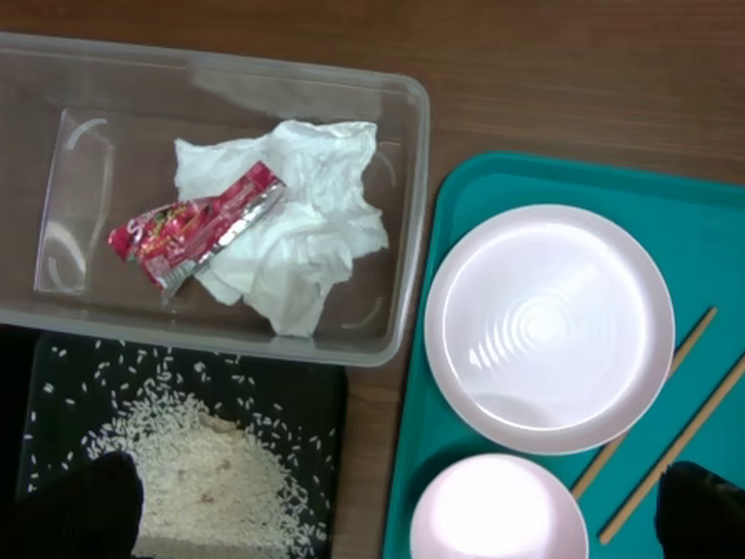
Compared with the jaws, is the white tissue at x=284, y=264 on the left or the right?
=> Going by the photo, left.
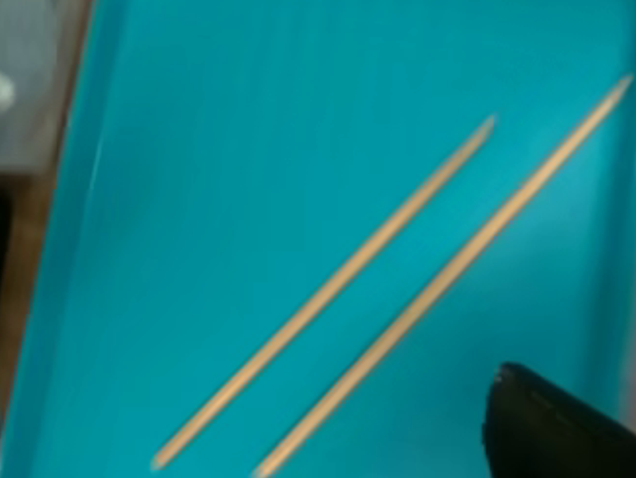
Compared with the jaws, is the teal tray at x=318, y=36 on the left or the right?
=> Going by the photo, right.
